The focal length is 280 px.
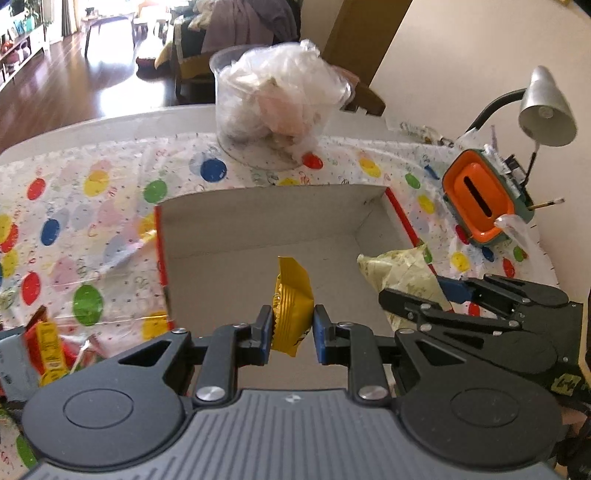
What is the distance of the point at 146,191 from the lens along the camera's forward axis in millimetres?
363

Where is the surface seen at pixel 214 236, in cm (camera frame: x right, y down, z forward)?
(-9.0, -1.2, 31.3)

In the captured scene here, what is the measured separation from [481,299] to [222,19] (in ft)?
5.988

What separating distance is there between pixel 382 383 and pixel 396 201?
0.301 meters

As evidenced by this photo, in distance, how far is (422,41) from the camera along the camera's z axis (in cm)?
76.3

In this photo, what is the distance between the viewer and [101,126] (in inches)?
16.03

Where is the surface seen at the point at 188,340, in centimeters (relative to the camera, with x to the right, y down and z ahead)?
(-3.7, 3.4, 9.0)

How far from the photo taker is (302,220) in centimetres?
34.8

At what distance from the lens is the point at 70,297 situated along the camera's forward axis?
255 millimetres

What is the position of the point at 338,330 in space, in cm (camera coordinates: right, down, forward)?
(1.8, 3.4, 10.7)

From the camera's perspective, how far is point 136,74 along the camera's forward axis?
182.7 centimetres

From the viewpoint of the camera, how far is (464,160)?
18.67 inches

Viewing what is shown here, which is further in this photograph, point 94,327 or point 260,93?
point 260,93

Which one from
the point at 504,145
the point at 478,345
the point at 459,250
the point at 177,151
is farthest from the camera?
the point at 504,145

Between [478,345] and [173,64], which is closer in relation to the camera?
[478,345]

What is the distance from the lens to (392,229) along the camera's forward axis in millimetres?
338

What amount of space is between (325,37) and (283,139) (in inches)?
74.38

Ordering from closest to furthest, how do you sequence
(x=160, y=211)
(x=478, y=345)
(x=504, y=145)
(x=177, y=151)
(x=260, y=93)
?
(x=478, y=345), (x=160, y=211), (x=260, y=93), (x=177, y=151), (x=504, y=145)

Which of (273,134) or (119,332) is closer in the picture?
(119,332)

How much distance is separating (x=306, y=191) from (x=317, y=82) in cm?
18.2

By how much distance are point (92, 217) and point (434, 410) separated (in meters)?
0.422

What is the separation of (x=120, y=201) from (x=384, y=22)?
2.359 m

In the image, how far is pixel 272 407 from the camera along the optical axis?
5.5 cm
